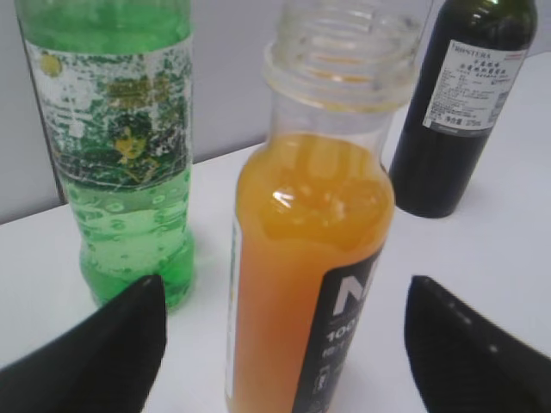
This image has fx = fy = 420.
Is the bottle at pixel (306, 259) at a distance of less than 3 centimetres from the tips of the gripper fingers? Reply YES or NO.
YES
